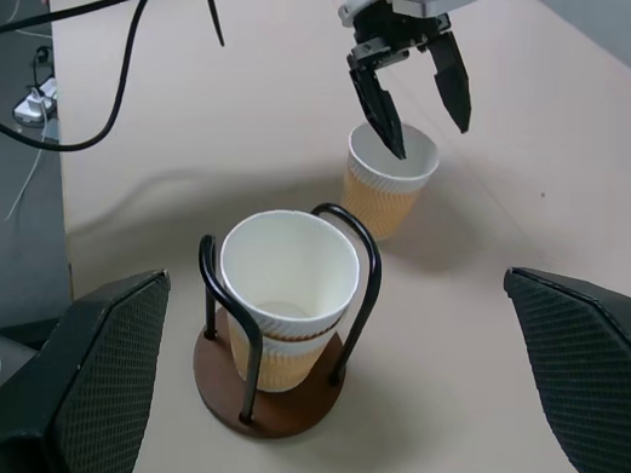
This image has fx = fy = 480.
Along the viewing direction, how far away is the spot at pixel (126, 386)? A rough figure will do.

0.08 m or so.

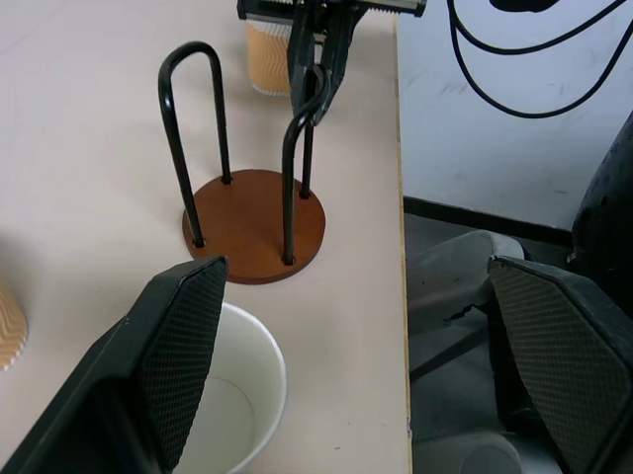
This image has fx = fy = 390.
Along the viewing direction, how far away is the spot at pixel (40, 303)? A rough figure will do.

0.24 m or so.

